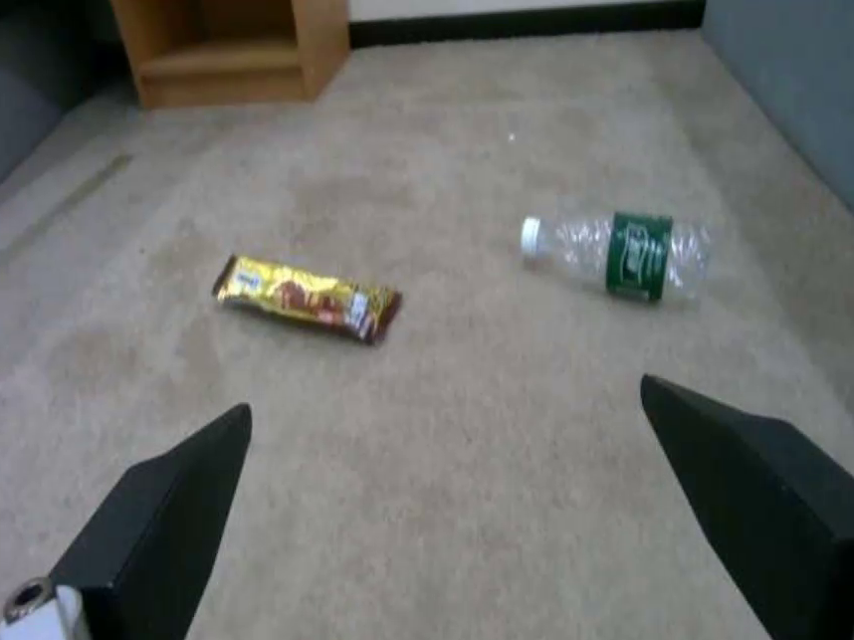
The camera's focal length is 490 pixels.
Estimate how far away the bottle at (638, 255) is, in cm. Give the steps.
Physical size: about 17.6 cm
Opposite edges: (522, 236), (707, 267)
Apparent size = sqrt((707 - 522)^2 + (267 - 236)^2) = 188 px
Distance = focal length * physical size / apparent size = 490 * 17.6 / 188 = 45.9 cm
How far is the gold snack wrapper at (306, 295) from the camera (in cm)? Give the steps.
Physical size: about 5.2 cm
Opposite edges: (300, 319), (313, 273)
Apparent size = sqrt((313 - 300)^2 + (319 - 273)^2) = 48 px
Distance = focal length * physical size / apparent size = 490 * 5.2 / 48 = 53.1 cm
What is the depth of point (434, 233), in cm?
61.2
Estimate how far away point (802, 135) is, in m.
0.658
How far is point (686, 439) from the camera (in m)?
0.112
